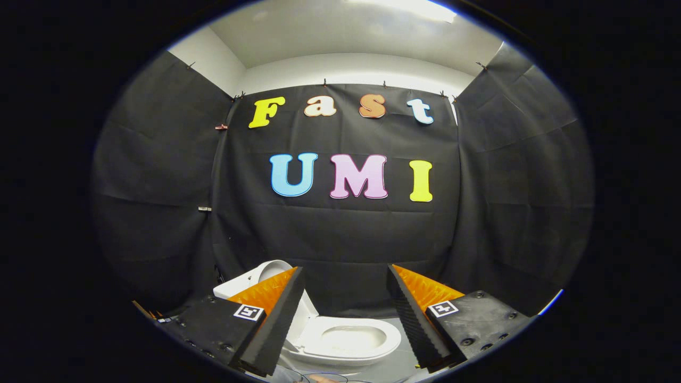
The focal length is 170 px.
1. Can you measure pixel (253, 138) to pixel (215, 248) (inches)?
41.4 inches
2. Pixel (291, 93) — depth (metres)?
1.342 metres
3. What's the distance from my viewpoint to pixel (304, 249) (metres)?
1.042 metres
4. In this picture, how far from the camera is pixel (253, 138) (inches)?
46.9 inches
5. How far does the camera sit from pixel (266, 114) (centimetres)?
126.9 centimetres
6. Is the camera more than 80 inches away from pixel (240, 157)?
no
